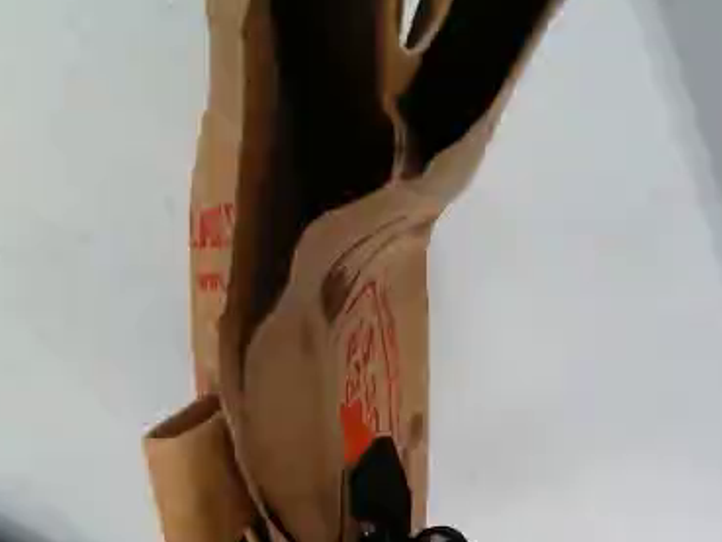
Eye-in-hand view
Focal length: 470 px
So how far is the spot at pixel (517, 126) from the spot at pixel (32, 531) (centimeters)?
Roughly 65.6 cm.

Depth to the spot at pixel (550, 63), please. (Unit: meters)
Close to 0.426 m.

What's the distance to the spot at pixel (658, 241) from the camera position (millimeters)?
About 461 mm from the camera.

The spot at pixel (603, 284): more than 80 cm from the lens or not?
no

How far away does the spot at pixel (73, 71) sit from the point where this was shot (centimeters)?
Estimated at 39.6 cm.

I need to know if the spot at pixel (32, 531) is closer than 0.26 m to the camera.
no

